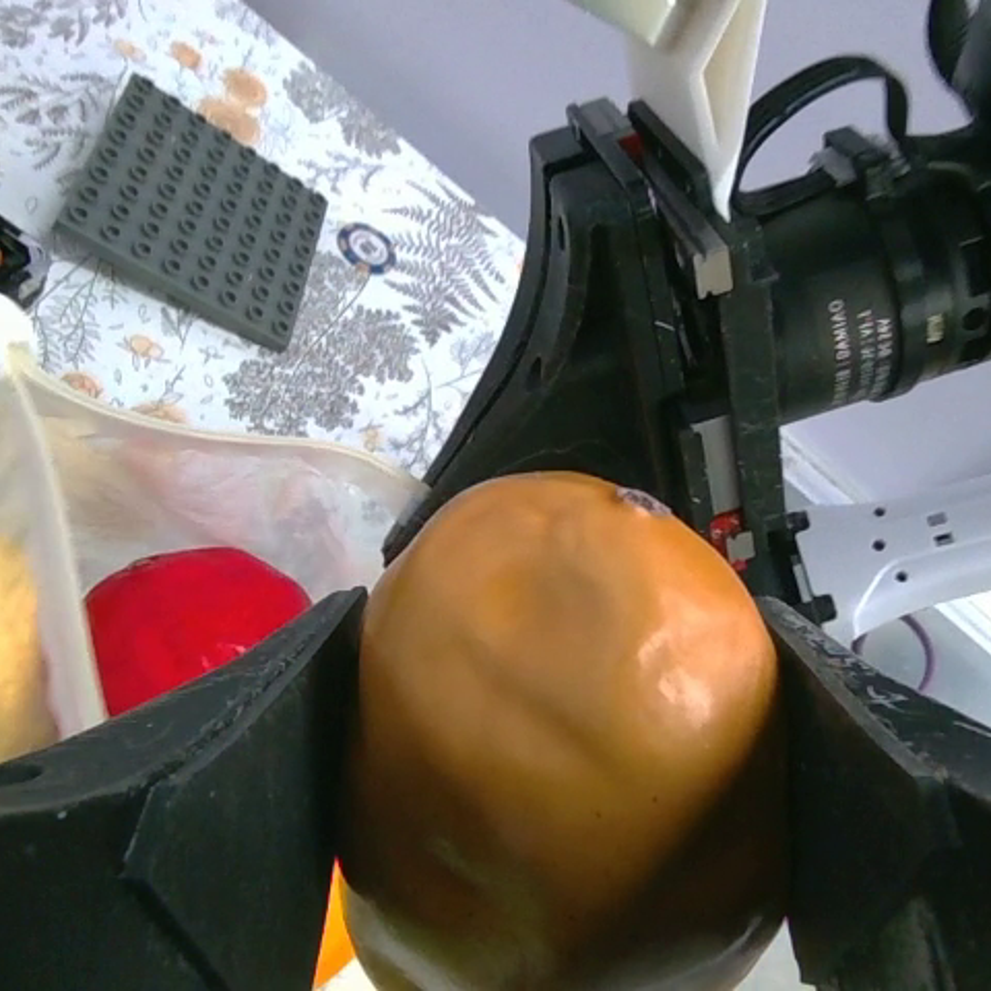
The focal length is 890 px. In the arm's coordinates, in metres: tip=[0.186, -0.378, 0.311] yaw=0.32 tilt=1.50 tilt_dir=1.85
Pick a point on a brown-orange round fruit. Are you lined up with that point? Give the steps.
Brown-orange round fruit: pixel (566, 725)
Spot straight below the gripper: (142, 906)
Gap right in the image ≈ -0.018 m (measured parallel to the ground, though from here the point appears right of the landing spot)
Gap up in the image ≈ -0.033 m (measured parallel to the ground, though from here the point appears above the landing spot)
Image right, in the arm's axes = (cos(yaw), sin(yaw)) = (cos(0.32), sin(0.32)) = (0.949, 0.315)
Image up, in the arm's axes = (-sin(yaw), cos(yaw)) = (-0.315, 0.949)
Move = gap right * image right + gap up * image up = -0.018 * (0.949, 0.315) + (-0.033) * (-0.315, 0.949) = (-0.007, -0.037) m
Target = tip + move = (0.186, -0.378) + (-0.007, -0.037) = (0.179, -0.415) m
Length of the move = sqrt((-0.007)^2 + (-0.037)^2) = 0.038 m
Lined up (within 0.02 m)? 0.038 >= 0.02, so no
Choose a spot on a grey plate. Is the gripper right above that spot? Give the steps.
Grey plate: pixel (186, 205)
Spot straight below the gripper: (142, 906)
Gap right in the image ≈ -0.077 m (measured parallel to the ground, though from here the point appears right of the landing spot)
Gap up in the image ≈ 0.345 m
Image right, in the arm's axes = (cos(yaw), sin(yaw)) = (cos(0.32), sin(0.32)) = (0.949, 0.315)
Image up, in the arm's axes = (-sin(yaw), cos(yaw)) = (-0.315, 0.949)
Move = gap right * image right + gap up * image up = -0.077 * (0.949, 0.315) + 0.345 * (-0.315, 0.949) = (-0.182, 0.303) m
Target = tip + move = (0.186, -0.378) + (-0.182, 0.303) = (0.004, -0.075) m
Length of the move = sqrt((-0.182)^2 + 0.303^2) = 0.353 m
Lined up (within 0.02 m)? 0.353 >= 0.02, so no
